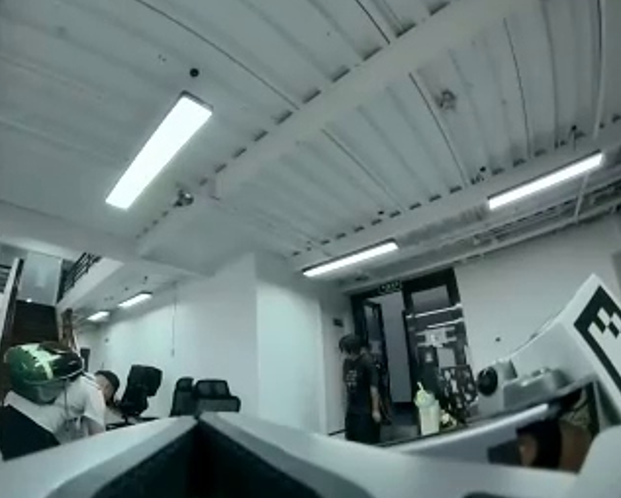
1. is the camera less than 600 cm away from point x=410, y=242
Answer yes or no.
Yes.
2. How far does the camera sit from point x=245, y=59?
161 cm.
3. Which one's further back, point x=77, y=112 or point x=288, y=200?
Point x=288, y=200.
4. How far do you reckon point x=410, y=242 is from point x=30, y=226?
481 cm.
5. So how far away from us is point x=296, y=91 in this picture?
191 cm.
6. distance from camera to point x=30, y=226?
215 cm.
